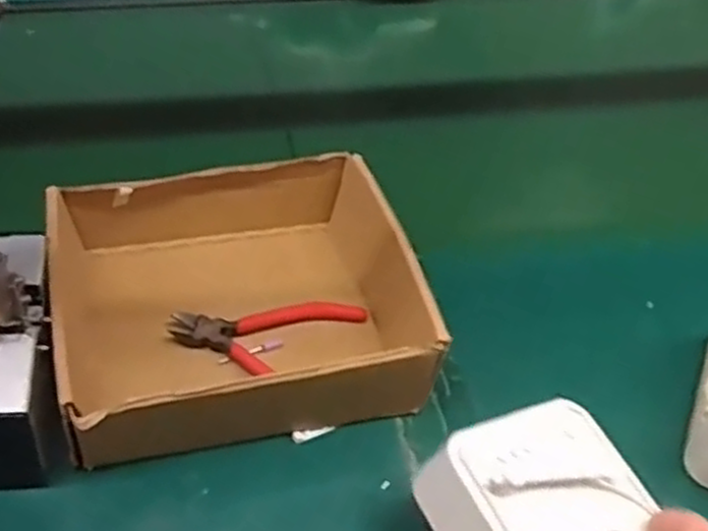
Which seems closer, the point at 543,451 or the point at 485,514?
the point at 485,514

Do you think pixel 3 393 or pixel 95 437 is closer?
pixel 3 393

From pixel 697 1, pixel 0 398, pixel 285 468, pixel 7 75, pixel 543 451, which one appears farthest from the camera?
pixel 697 1

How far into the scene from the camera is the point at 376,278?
1.736 ft

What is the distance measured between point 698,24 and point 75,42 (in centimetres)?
83.1

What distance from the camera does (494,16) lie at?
3.633 ft

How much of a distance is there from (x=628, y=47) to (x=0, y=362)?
3.362ft

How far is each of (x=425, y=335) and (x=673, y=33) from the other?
884 millimetres

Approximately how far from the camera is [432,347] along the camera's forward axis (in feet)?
1.47

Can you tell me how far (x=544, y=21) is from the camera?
1130 mm

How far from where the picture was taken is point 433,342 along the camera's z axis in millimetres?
447

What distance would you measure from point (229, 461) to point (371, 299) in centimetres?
15.0

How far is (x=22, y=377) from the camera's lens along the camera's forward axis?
0.38 m

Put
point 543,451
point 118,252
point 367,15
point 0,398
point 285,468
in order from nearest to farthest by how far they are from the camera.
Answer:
point 0,398, point 543,451, point 285,468, point 118,252, point 367,15

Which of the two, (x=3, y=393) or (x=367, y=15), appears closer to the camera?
(x=3, y=393)

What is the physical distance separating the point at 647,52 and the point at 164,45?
68.8 cm

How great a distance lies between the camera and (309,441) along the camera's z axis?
468mm

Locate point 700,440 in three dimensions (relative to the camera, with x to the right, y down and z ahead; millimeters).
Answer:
(199, 104, 494)

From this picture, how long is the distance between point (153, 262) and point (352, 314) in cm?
14.6

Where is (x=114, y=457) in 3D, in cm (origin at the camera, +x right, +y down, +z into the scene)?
(-13.9, 11.2, 43.8)

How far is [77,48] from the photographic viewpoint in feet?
2.59

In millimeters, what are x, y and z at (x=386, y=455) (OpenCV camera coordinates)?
(18, 113, 471)

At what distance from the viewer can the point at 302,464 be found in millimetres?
459
